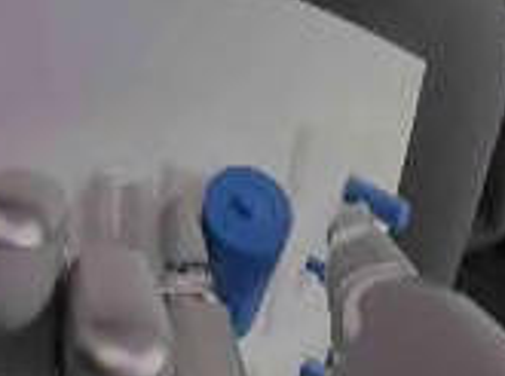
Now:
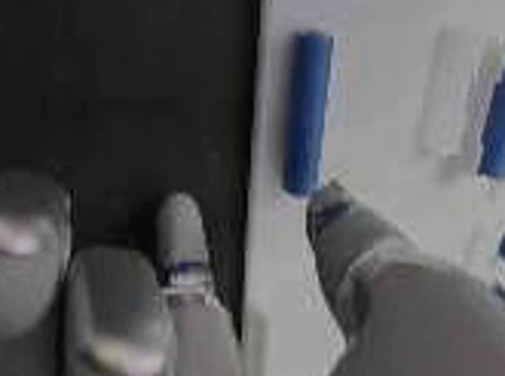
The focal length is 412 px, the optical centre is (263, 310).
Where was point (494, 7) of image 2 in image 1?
[200, 131]
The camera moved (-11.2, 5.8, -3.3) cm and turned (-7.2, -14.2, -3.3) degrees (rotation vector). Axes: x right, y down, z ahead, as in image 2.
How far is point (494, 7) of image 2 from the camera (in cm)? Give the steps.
Match in image 1: (200, 131)
Lens distortion: too large to triangulate
Depth ≈ 18.7 cm
